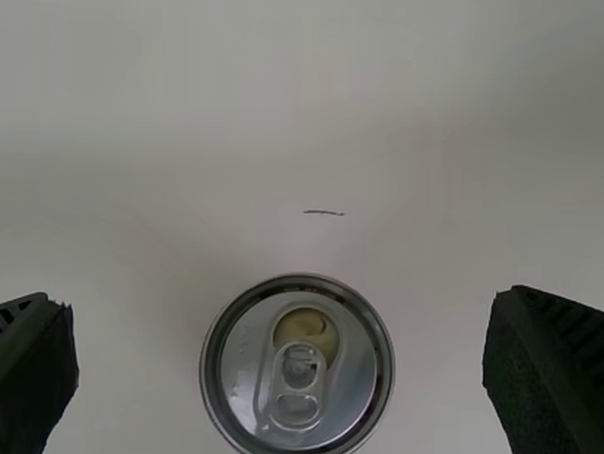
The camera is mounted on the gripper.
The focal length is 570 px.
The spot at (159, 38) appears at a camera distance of 35.8 centimetres.
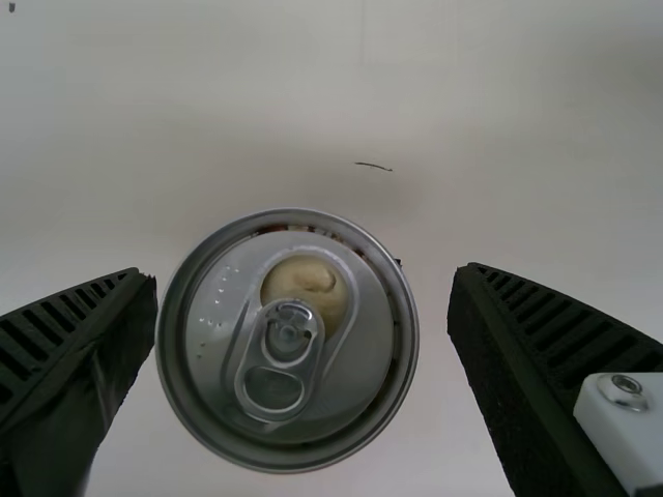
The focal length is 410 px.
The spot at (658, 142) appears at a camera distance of 25.5 centimetres.
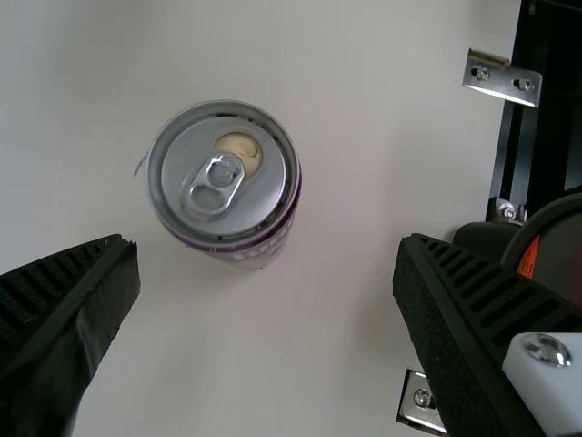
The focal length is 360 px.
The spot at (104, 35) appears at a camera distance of 29.9 centimetres.
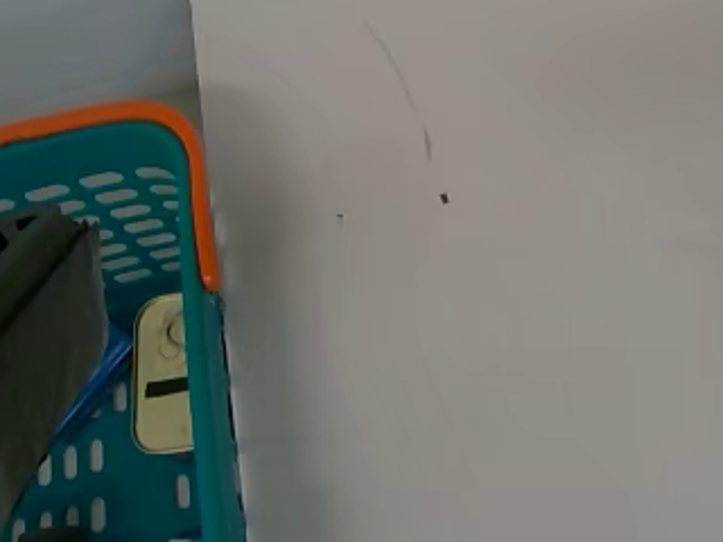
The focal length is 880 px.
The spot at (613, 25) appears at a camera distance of 49.3 centimetres.
